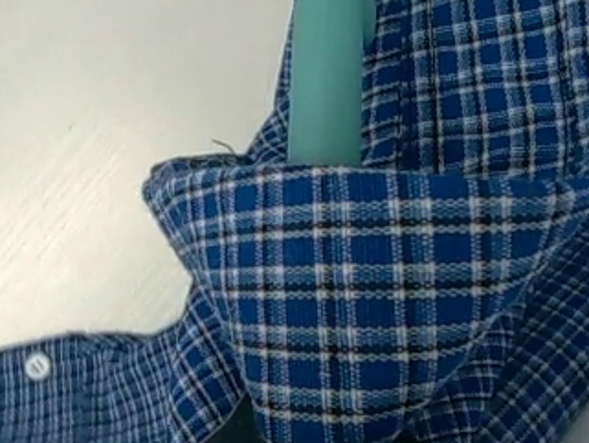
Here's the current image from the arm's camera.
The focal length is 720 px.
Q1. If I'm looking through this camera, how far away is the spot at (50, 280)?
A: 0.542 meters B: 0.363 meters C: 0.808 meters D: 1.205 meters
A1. B: 0.363 meters

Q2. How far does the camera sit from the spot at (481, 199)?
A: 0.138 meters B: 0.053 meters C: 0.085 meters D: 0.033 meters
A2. C: 0.085 meters

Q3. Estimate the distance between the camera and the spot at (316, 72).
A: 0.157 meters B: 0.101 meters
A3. B: 0.101 meters

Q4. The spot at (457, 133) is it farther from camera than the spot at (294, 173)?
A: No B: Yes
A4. B: Yes

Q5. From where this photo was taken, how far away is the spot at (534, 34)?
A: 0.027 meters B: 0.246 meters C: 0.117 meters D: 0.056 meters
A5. C: 0.117 meters

